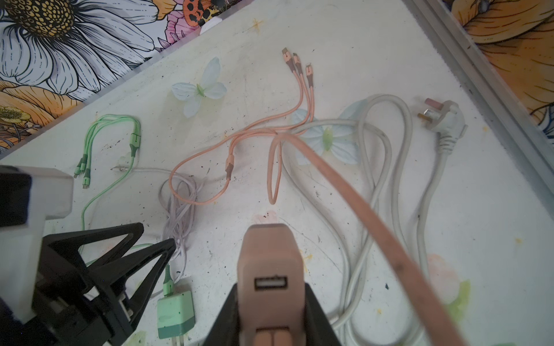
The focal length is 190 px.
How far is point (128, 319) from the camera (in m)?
0.17
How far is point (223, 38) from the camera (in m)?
0.36
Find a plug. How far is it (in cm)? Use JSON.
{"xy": [443, 117], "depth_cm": 20.9}
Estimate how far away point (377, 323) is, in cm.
21.2
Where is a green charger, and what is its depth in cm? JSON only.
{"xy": [176, 309], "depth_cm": 25.3}
